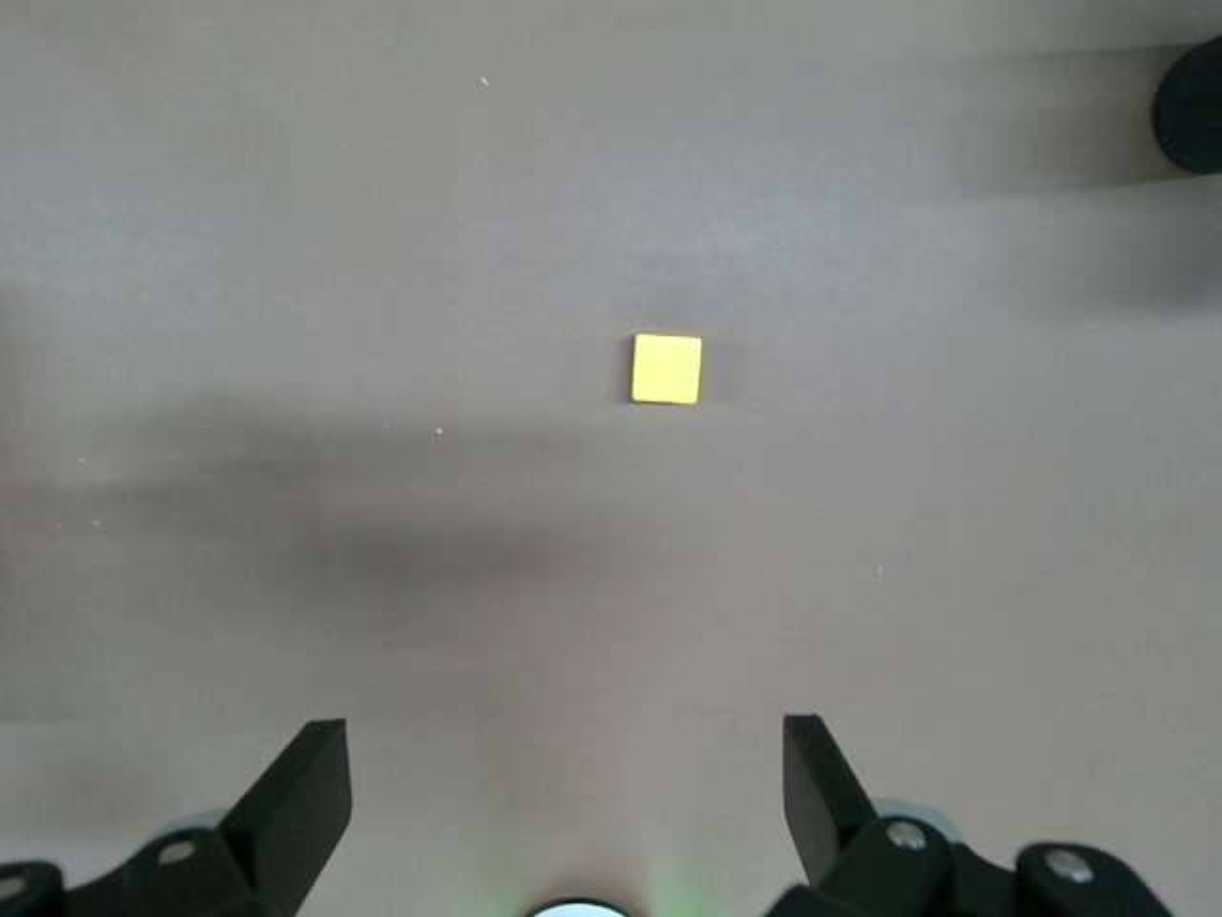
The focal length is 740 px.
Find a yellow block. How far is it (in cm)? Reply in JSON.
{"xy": [669, 358], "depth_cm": 55.8}
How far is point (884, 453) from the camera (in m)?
0.609
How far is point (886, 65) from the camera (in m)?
0.552
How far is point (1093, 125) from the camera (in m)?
0.556
